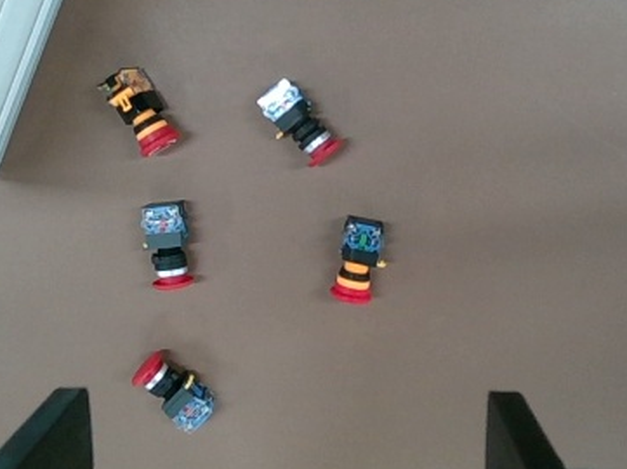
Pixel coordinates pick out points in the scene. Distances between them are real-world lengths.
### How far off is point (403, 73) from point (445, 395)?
31.3 centimetres

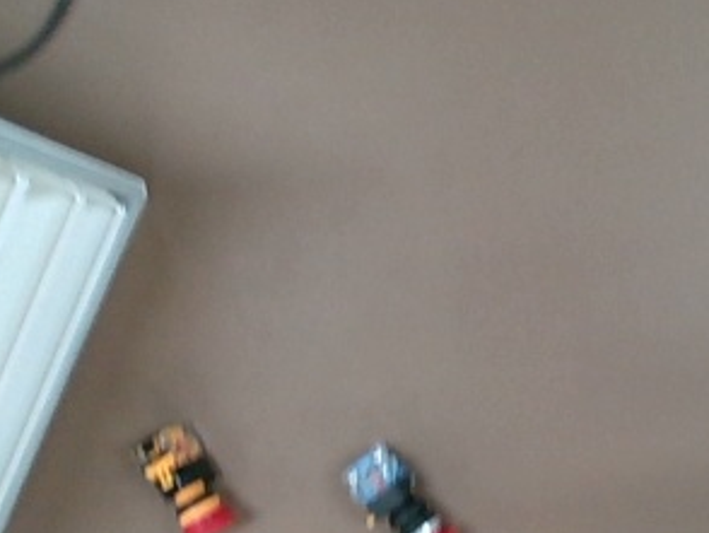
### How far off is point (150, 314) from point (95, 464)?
11.0 centimetres

